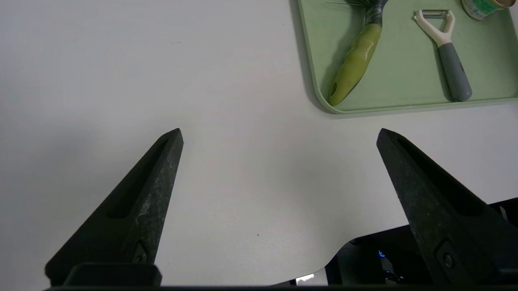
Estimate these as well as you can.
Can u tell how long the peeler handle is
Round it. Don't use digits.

nine centimetres

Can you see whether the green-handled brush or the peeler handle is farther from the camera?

the peeler handle

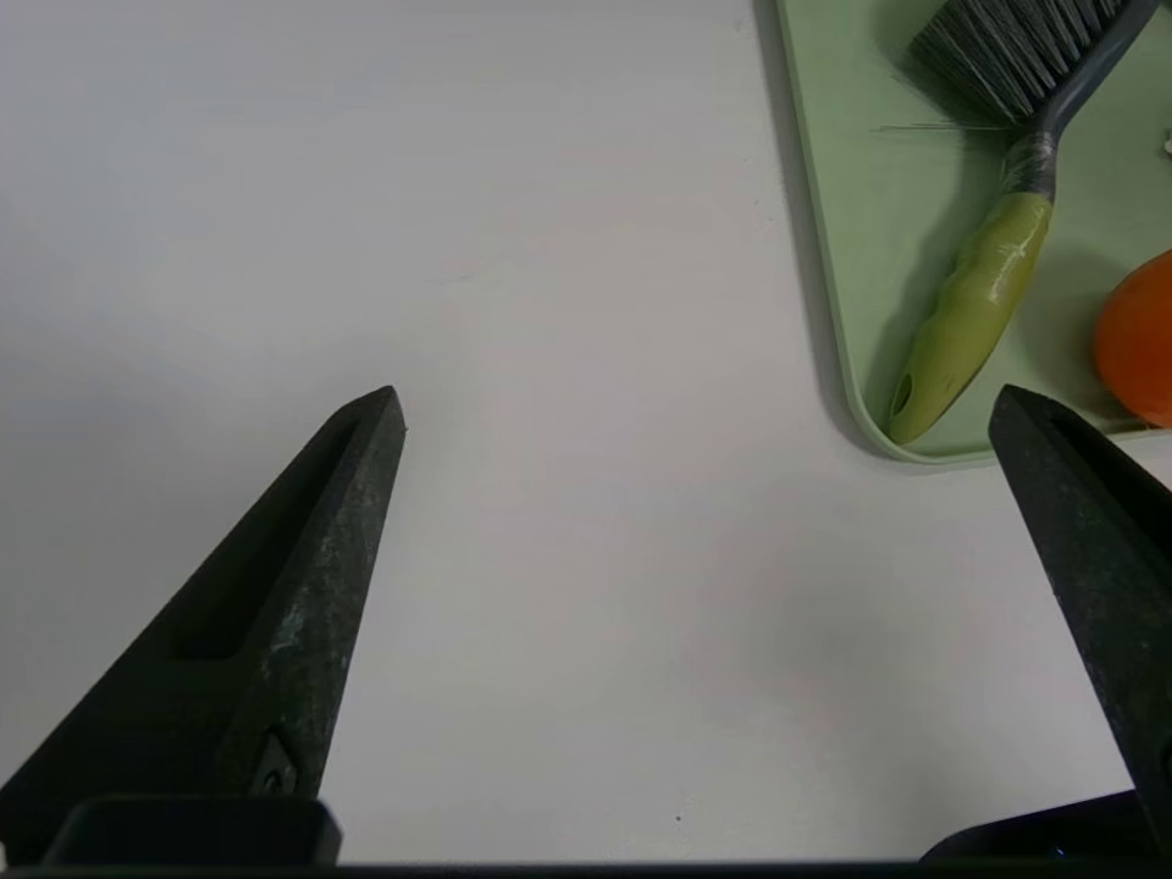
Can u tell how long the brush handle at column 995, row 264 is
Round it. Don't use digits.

twelve centimetres

